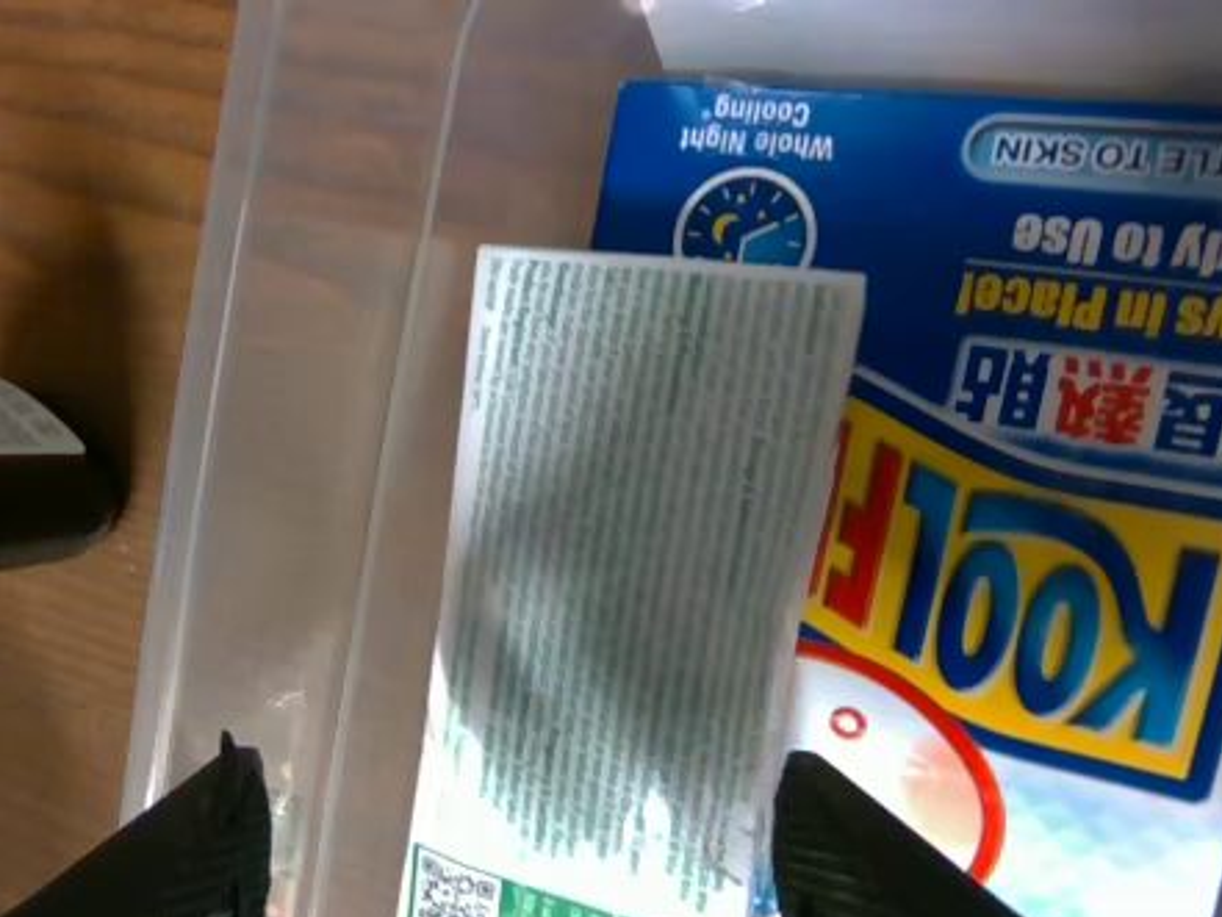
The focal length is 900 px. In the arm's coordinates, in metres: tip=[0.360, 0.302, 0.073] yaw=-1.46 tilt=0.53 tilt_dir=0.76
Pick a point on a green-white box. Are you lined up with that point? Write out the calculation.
Green-white box: pixel (641, 555)
Going straight down, the gripper lands at: (573, 768)
Gap right in the picture ≈ 0.008 m
Gap up in the picture ≈ 0.027 m
Picture right, in the arm's axes = (cos(yaw), sin(yaw)) = (cos(-1.46), sin(-1.46)) = (0.111, -0.994)
Picture up, in the arm's axes = (-sin(yaw), cos(yaw)) = (0.994, 0.111)
Move = gap right × picture right + gap up × picture up = 0.008 × (0.111, -0.994) + 0.027 × (0.994, 0.111) = (0.028, -0.005) m
Goal = tip + move = (0.360, 0.302) + (0.028, -0.005) = (0.388, 0.297) m
Distance to move = √(0.028² + (-0.005)²) = 0.028 m
Lined up (within 0.02 m)? 0.028 ≥ 0.02, so no
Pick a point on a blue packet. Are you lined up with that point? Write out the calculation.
Blue packet: pixel (1084, 555)
Going straight down, the gripper lands at: (573, 768)
Gap right in the picture ≈ 0.062 m
Gap up in the picture ≈ 0.026 m
Picture right, in the arm's axes = (cos(yaw), sin(yaw)) = (cos(-1.46), sin(-1.46)) = (0.111, -0.994)
Picture up, in the arm's axes = (-sin(yaw), cos(yaw)) = (0.994, 0.111)
Move = gap right × picture right + gap up × picture up = 0.062 × (0.111, -0.994) + 0.026 × (0.994, 0.111) = (0.033, -0.059) m
Goal = tip + move = (0.360, 0.302) + (0.033, -0.059) = (0.393, 0.243) m
Distance to move = √(0.033² + (-0.059)²) = 0.068 m
Lined up (within 0.02 m)? 0.068 ≥ 0.02, so no
